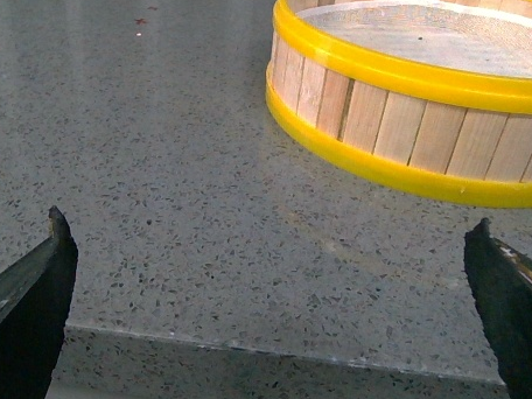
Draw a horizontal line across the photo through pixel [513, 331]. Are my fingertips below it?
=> No.
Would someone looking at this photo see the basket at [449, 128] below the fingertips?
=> No.
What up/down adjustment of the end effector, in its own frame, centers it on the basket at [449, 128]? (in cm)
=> The TCP, moving up or down in the end effector's frame to center on the basket at [449, 128], needs to go 3.0 cm down.
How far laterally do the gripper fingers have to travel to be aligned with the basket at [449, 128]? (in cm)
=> Seen from the wrist camera, the basket is offset from the fingertips by 9.5 cm right.
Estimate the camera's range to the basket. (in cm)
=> Seen from the camera, the basket lies at a depth of 21.3 cm.
